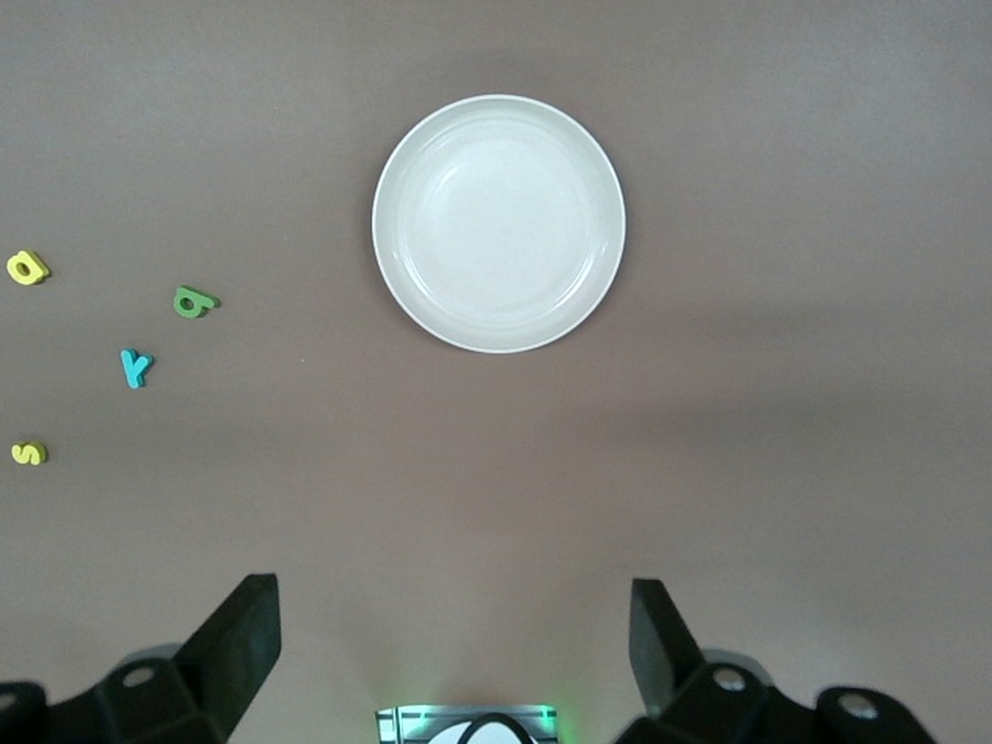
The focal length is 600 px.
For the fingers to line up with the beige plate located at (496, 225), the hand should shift 1.2 centimeters to the right.
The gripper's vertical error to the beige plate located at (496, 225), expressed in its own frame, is 14.2 centimeters up.
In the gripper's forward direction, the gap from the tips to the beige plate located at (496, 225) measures 34.3 centimeters.
